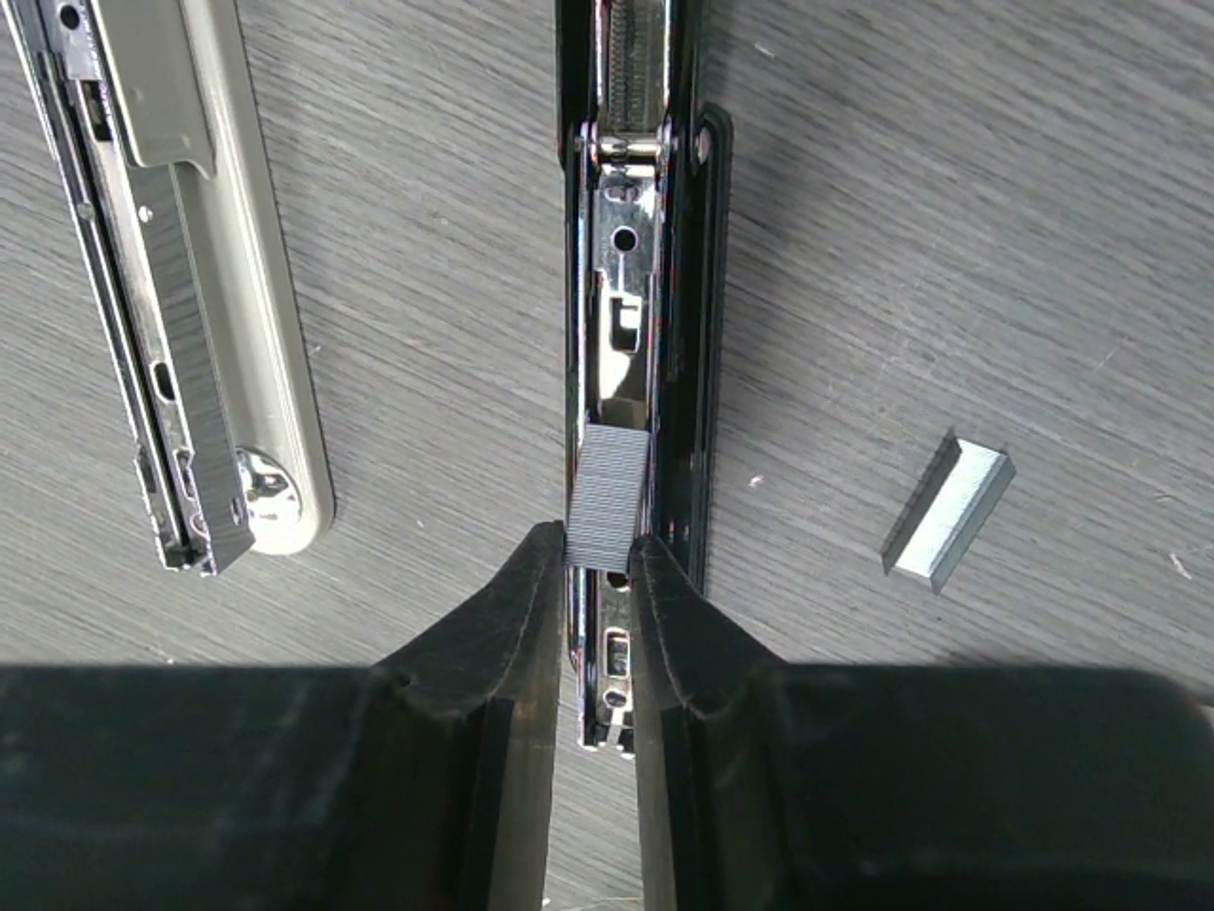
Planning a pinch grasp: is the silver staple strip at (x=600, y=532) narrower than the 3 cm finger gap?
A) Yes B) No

A

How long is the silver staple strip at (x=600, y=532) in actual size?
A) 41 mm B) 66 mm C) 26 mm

C

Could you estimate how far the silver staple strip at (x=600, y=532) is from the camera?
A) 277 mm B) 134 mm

B

